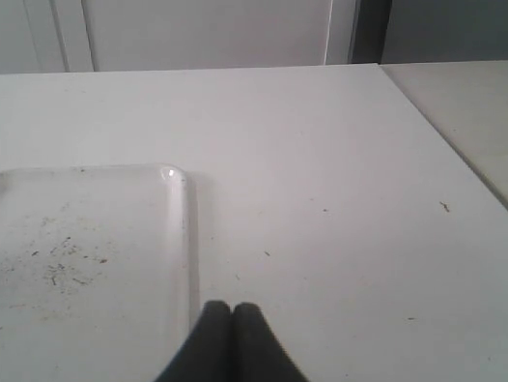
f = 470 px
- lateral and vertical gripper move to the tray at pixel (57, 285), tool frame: 0.12 m to the left, then 0.10 m down
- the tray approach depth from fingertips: 0.21 m
